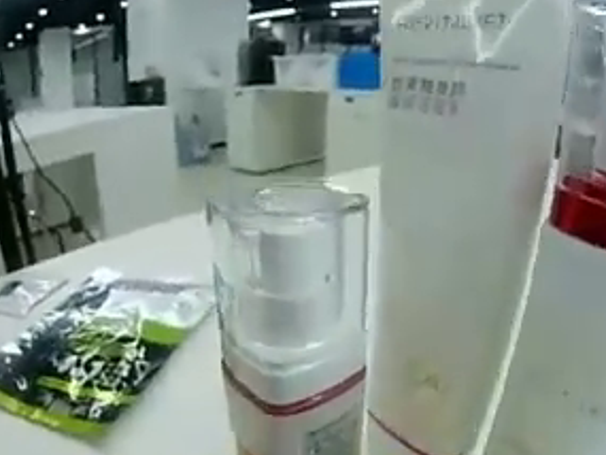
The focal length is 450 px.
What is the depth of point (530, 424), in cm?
9.6
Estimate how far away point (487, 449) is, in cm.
11.2
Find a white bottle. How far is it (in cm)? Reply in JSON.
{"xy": [290, 243], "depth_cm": 8.3}
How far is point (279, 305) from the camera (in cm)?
8.8
